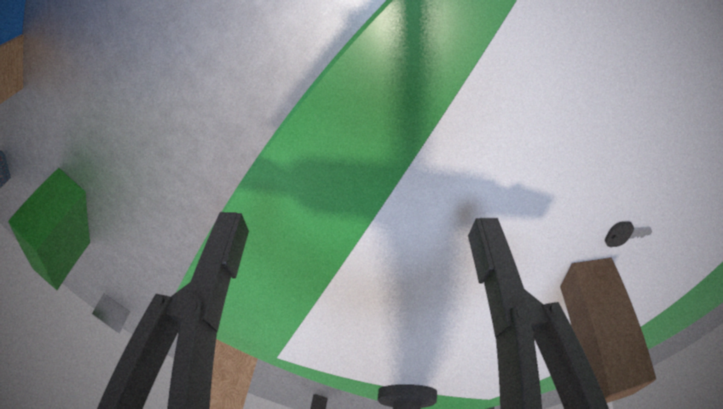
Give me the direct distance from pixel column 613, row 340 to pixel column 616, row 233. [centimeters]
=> 6.8
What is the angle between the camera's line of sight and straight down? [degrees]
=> 41
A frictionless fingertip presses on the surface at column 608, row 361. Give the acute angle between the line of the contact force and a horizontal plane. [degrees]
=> 0
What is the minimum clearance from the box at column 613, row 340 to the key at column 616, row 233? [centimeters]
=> 1.4
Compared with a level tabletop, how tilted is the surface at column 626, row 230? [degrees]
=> 0
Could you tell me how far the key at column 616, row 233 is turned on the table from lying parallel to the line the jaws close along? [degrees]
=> 8
